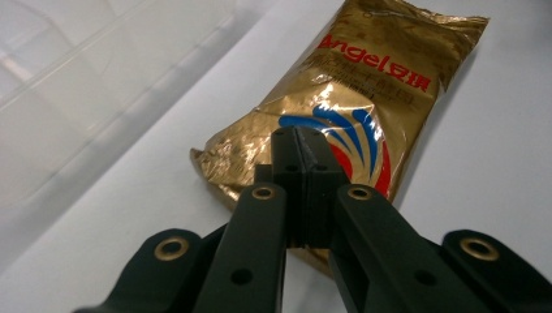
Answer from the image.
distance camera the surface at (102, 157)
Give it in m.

About 0.159 m.

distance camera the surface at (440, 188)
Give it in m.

About 0.143 m.

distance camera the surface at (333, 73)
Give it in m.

About 0.137 m.

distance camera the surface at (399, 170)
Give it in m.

About 0.123 m.

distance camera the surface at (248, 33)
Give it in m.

About 0.214 m.

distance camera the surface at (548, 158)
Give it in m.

About 0.151 m.

